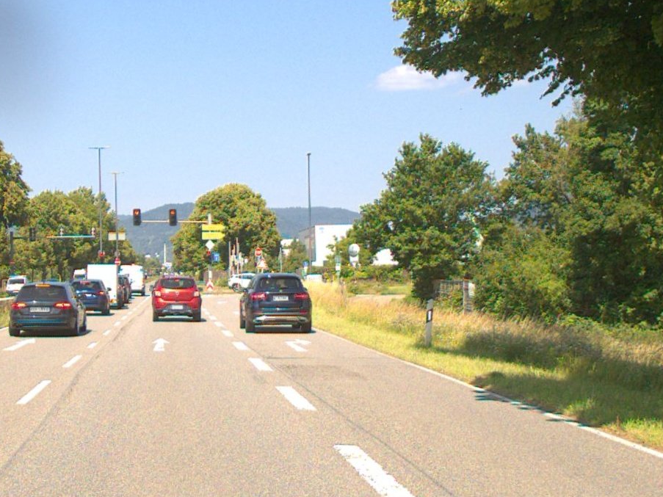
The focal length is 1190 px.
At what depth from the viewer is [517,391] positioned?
16049 millimetres

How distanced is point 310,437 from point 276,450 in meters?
0.91

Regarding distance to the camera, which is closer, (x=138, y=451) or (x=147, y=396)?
(x=138, y=451)

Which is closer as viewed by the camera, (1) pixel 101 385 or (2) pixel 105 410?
(2) pixel 105 410

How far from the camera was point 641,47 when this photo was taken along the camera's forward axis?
18.2m

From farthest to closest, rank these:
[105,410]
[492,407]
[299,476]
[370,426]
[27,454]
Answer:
[492,407] > [105,410] > [370,426] > [27,454] > [299,476]

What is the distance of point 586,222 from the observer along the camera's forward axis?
143 feet

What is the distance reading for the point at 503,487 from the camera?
8923mm

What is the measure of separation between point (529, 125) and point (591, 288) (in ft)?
83.8

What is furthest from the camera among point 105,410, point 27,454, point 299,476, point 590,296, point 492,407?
point 590,296

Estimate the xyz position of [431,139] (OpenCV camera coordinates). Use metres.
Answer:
(5.55, -5.87, 68.07)

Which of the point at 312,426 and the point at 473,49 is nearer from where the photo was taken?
the point at 312,426

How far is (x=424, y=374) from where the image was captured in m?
19.2

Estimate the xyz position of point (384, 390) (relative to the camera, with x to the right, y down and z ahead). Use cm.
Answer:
(72, 185, 1643)

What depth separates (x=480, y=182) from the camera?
6692 cm

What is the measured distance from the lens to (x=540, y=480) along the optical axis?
363 inches

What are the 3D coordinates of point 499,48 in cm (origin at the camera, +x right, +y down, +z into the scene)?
(260, -297, 1895)

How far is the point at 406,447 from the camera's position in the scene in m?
10.9

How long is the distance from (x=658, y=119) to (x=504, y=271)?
101 ft

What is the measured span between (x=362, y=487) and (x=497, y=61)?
1185cm

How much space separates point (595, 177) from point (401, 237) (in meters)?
21.7

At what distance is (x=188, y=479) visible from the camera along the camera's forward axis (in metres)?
8.89

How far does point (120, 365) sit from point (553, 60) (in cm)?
874
